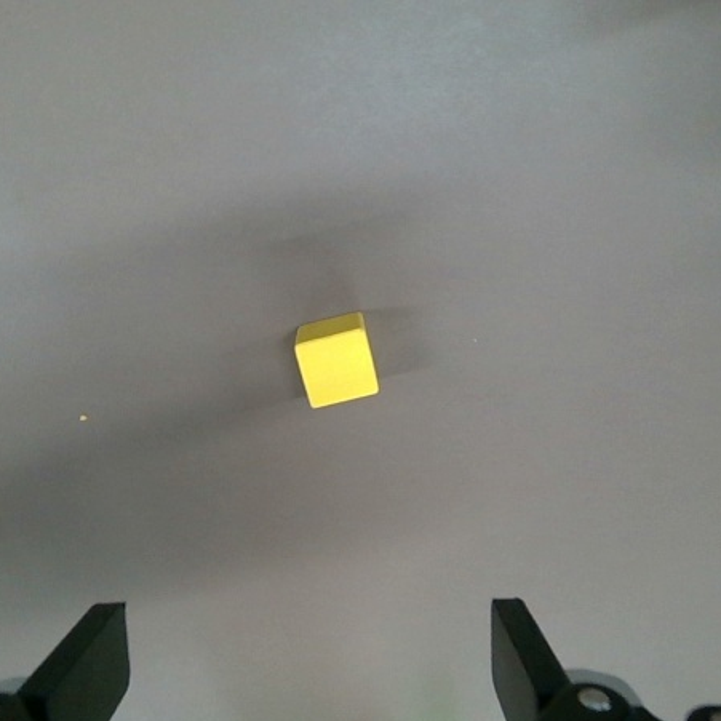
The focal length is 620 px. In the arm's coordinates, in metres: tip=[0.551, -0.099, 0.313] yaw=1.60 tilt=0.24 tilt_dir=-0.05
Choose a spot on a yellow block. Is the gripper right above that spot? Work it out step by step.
Yellow block: pixel (334, 352)
Going straight down, the gripper lands at: (336, 334)
Error right in the picture ≈ -0.001 m
Error up in the picture ≈ -0.012 m
Picture right, in the arm's axes = (cos(yaw), sin(yaw)) = (cos(1.60), sin(1.60)) = (-0.029, 1.000)
Picture up, in the arm's axes = (-sin(yaw), cos(yaw)) = (-1.000, -0.029)
Move = error right · picture right + error up · picture up = -0.001 · (-0.029, 1.000) + (-0.012) · (-1.000, -0.029) = (0.012, -0.001) m
Goal = tip + move = (0.551, -0.099) + (0.012, -0.001) = (0.563, -0.100) m
Distance to move = √(0.012² + (-0.001)²) = 0.012 m
Lined up (within 0.02 m)? 0.012 < 0.02, so yes
